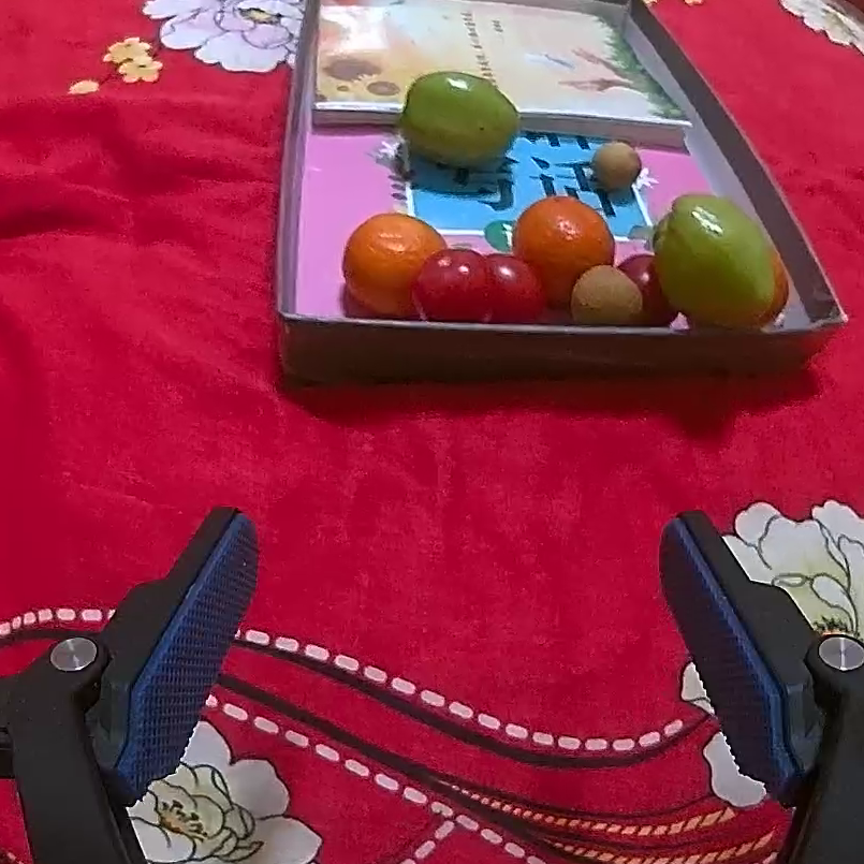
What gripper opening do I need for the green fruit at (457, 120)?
Approximately 5.0 cm
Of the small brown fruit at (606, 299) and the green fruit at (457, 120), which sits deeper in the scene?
The green fruit
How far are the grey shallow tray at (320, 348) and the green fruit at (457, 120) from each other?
Approximately 12.2 cm
